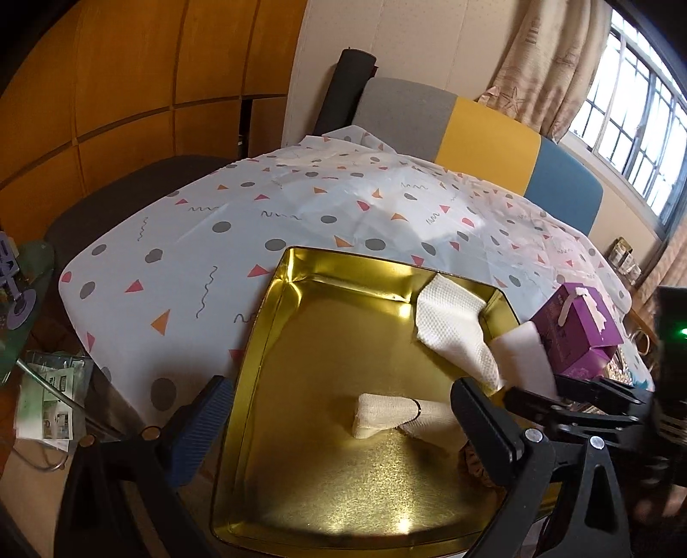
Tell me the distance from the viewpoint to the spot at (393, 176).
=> 568 millimetres.
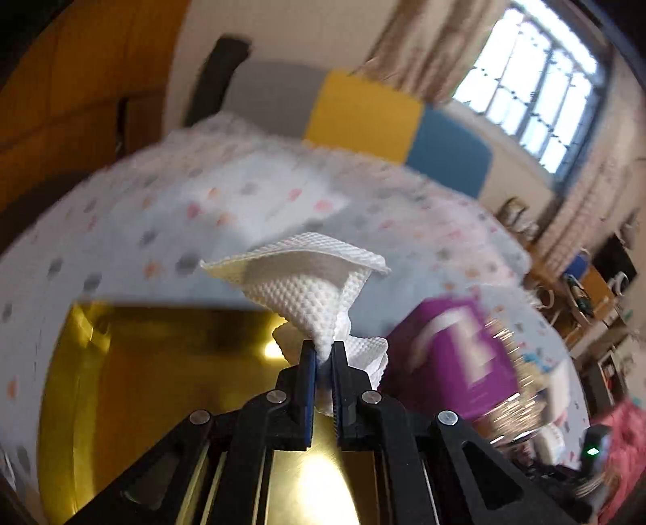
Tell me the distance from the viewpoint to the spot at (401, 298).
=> 380 millimetres.
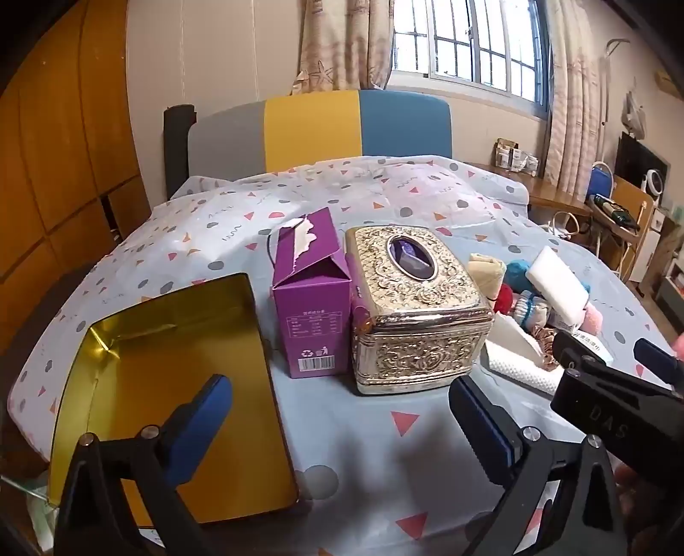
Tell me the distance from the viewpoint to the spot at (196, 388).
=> 244 millimetres.
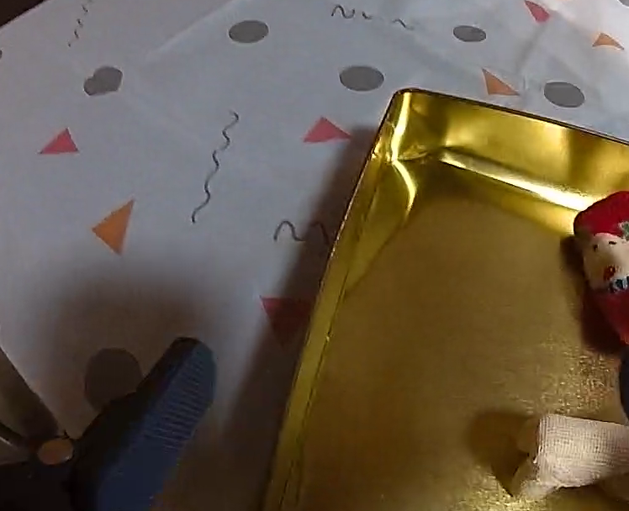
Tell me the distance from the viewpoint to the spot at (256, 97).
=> 325 millimetres.
